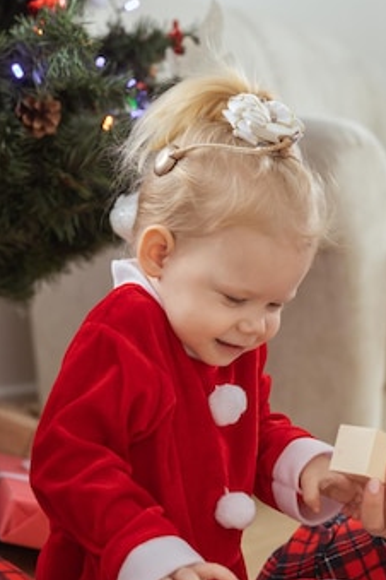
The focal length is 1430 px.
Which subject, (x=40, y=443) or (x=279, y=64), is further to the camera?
(x=279, y=64)

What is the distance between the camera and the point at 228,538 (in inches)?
58.8

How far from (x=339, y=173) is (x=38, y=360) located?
83cm

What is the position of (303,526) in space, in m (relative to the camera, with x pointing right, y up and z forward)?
(0.13, -0.28, 1.68)

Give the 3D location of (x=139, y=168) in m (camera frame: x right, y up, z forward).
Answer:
(-0.06, 0.13, 1.53)

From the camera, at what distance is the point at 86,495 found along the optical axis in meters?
1.35

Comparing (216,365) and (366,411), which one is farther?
(366,411)

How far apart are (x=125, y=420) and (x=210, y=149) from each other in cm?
29

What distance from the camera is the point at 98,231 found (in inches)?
82.9

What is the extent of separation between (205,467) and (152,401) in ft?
0.35

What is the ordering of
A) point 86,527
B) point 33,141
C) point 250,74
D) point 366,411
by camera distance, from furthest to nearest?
point 250,74, point 366,411, point 33,141, point 86,527

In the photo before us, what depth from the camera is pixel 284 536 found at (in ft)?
7.26

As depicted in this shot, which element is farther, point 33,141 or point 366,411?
point 366,411

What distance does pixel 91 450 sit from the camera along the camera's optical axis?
4.51 feet

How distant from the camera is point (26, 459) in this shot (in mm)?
2285

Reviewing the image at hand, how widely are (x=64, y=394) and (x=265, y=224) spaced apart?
263mm

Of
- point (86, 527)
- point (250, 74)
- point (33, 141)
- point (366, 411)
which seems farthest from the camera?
point (250, 74)

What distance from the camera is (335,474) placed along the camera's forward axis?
58.9 inches

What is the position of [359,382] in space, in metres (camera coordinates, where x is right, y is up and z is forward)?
(0.30, -0.17, 2.58)

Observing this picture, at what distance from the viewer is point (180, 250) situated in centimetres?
146

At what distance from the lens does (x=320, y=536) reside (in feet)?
5.41

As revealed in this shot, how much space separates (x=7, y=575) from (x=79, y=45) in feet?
2.63

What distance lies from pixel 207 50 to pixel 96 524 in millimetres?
1069
